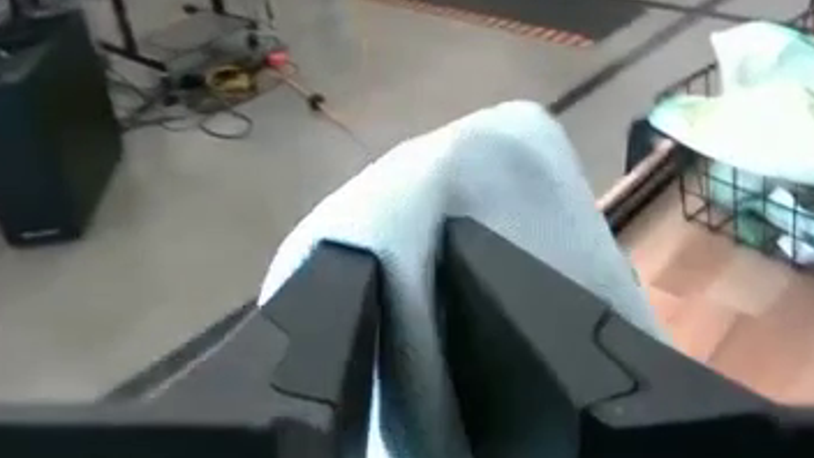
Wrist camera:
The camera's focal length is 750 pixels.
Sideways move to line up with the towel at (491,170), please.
Right 0.5 inches.
